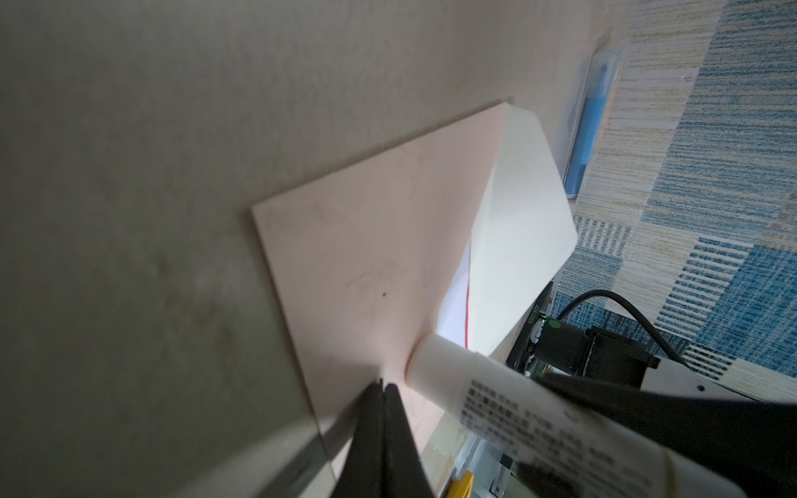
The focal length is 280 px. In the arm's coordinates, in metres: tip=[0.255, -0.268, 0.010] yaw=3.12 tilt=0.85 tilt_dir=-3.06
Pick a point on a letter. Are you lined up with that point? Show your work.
Letter: pixel (453, 318)
Spot straight below the gripper: (376, 398)
Error right in the image ~ 0.056 m
Error up in the image ~ -0.002 m
Image right, in the arm's axes = (cos(yaw), sin(yaw)) = (cos(3.12), sin(3.12)) = (-1.000, 0.022)
Image up, in the arm's axes = (-sin(yaw), cos(yaw)) = (-0.022, -1.000)
Move = error right * image right + error up * image up = 0.056 * (-1.000, 0.022) + (-0.002) * (-0.022, -1.000) = (-0.056, 0.003) m
Target = tip + move = (0.255, -0.268) + (-0.056, 0.003) = (0.199, -0.265) m
Length of the move = sqrt((-0.056)**2 + 0.003**2) = 0.056 m
Lined up (within 0.02 m)? 0.056 >= 0.02, so no
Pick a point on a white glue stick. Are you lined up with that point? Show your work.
White glue stick: pixel (496, 388)
Spot straight below the gripper: (376, 398)
Error right in the image ~ 0.026 m
Error up in the image ~ 0.005 m
Image right, in the arm's axes = (cos(yaw), sin(yaw)) = (cos(3.12), sin(3.12)) = (-1.000, 0.022)
Image up, in the arm's axes = (-sin(yaw), cos(yaw)) = (-0.022, -1.000)
Move = error right * image right + error up * image up = 0.026 * (-1.000, 0.022) + 0.005 * (-0.022, -1.000) = (-0.026, -0.004) m
Target = tip + move = (0.255, -0.268) + (-0.026, -0.004) = (0.229, -0.272) m
Length of the move = sqrt((-0.026)**2 + (-0.004)**2) = 0.026 m
Lined up (within 0.02 m)? 0.026 >= 0.02, so no
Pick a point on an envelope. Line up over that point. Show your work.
Envelope: pixel (366, 241)
Spot straight below the gripper: (376, 398)
Error right in the image ~ -0.004 m
Error up in the image ~ 0.056 m
Image right, in the arm's axes = (cos(yaw), sin(yaw)) = (cos(3.12), sin(3.12)) = (-1.000, 0.022)
Image up, in the arm's axes = (-sin(yaw), cos(yaw)) = (-0.022, -1.000)
Move = error right * image right + error up * image up = -0.004 * (-1.000, 0.022) + 0.056 * (-0.022, -1.000) = (0.003, -0.056) m
Target = tip + move = (0.255, -0.268) + (0.003, -0.056) = (0.258, -0.324) m
Length of the move = sqrt(0.003**2 + (-0.056)**2) = 0.056 m
Lined up before the move (within 0.02 m)? 0.056 >= 0.02, so no
